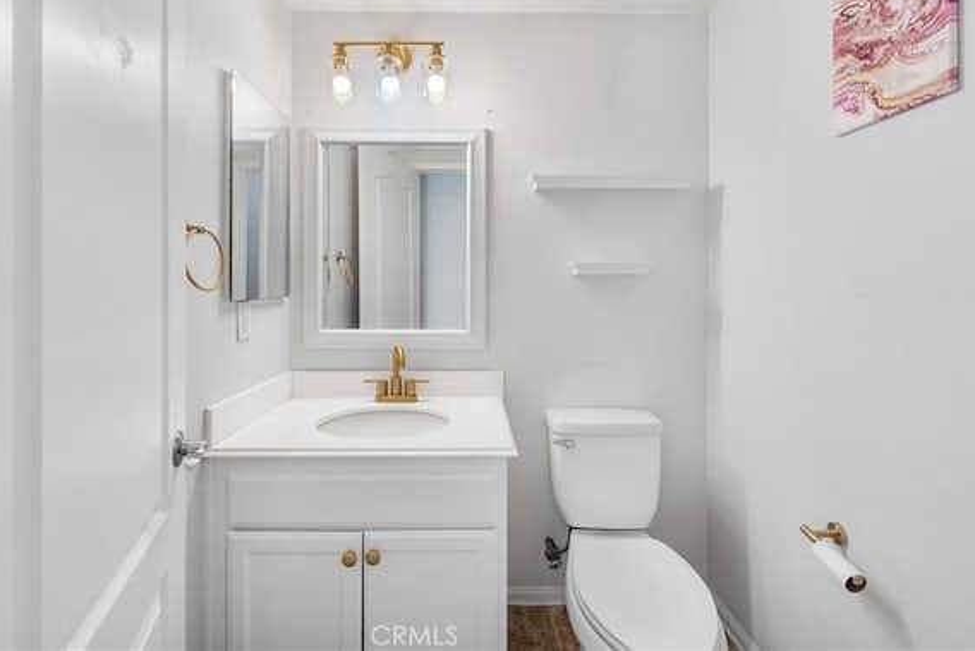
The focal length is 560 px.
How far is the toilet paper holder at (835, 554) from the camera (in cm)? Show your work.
Edges: (820, 527), (858, 592)
Physical span ≈ 17.3 cm
Span in pixels = √((858 − 820)² + (592 − 527)²) = 75 px
Depth = focal length × physical span / span in pixels = 560 × 17.3 / 75 = 129.2 cm
